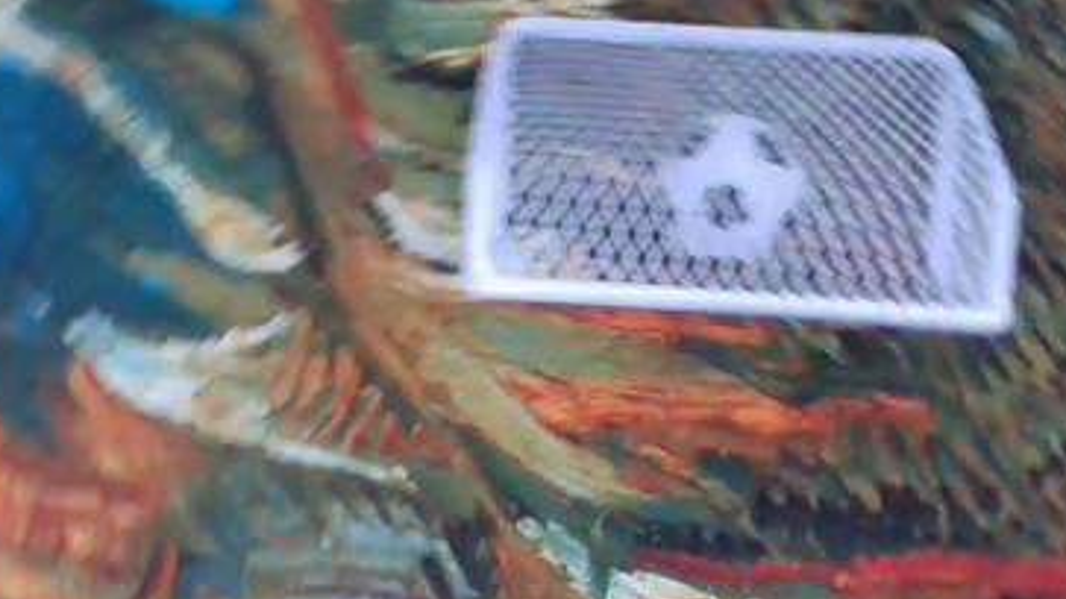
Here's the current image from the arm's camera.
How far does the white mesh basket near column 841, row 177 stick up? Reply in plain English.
It's 6.5cm tall.

